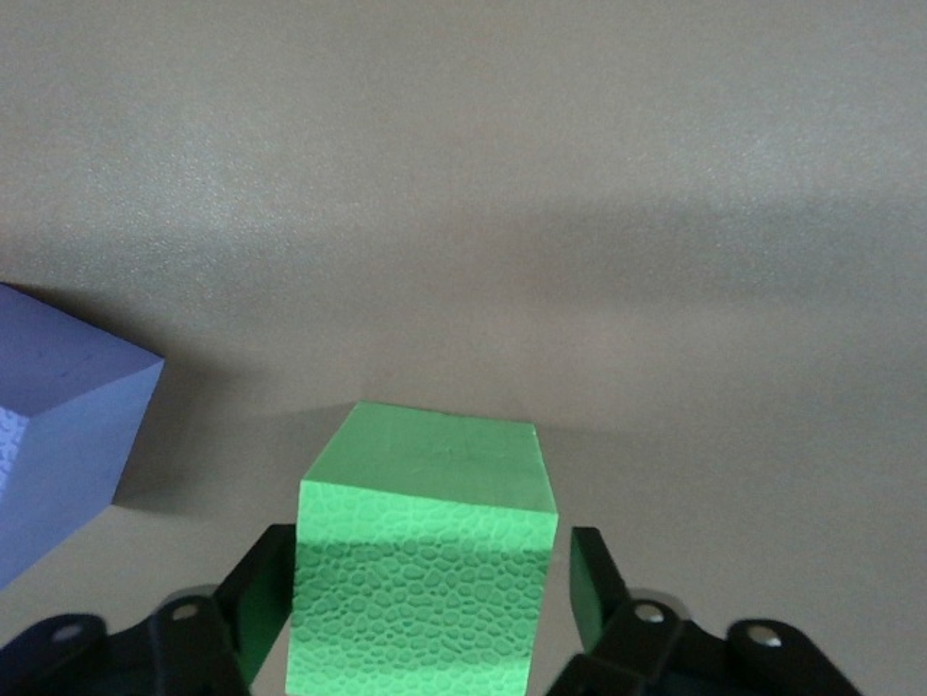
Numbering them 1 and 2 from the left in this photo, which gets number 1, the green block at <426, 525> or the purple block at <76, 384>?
the purple block
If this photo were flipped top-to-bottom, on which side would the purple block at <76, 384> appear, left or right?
left
